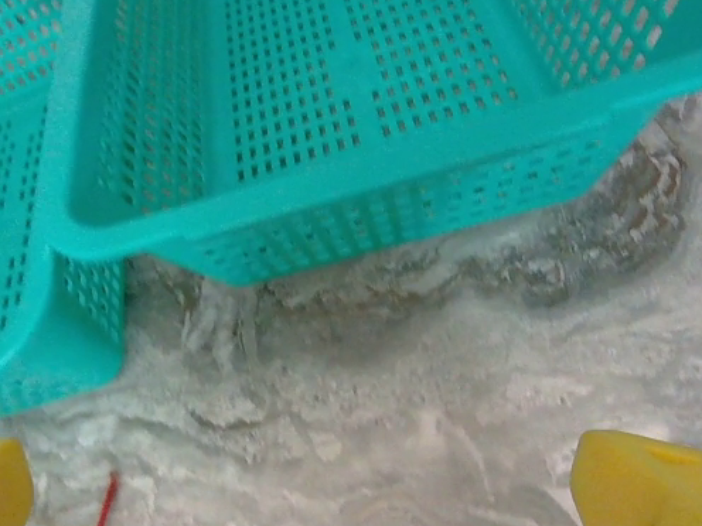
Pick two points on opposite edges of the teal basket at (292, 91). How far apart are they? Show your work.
Real size: about 24.2 cm
Opposite edges: (51, 98), (668, 98)
Apparent size = 668 - 51 = 617 px
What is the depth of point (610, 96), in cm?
16.5
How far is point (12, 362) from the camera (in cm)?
19.4
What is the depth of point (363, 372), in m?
0.257
